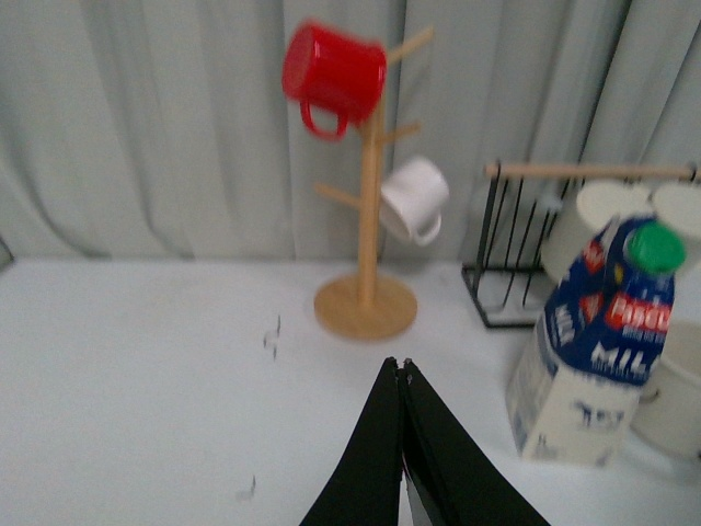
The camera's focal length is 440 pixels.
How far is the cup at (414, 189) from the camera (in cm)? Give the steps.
Actual size: about 9.5 cm
Edge pixels: (402, 240), (423, 158)
Size in the image = sqrt((423 - 402)^2 + (240 - 158)^2) = 85 px
Distance = focal length * actual size / size in the image = 440 * 9.5 / 85 = 49.2 cm
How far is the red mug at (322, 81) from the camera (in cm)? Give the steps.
Actual size: about 8.5 cm
Edge pixels: (284, 68), (378, 100)
Size in the image = sqrt((378 - 284)^2 + (100 - 68)^2) = 99 px
Distance = focal length * actual size / size in the image = 440 * 8.5 / 99 = 37.8 cm
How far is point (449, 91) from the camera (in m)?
0.474
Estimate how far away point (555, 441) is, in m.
0.344
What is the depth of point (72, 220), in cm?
58.0
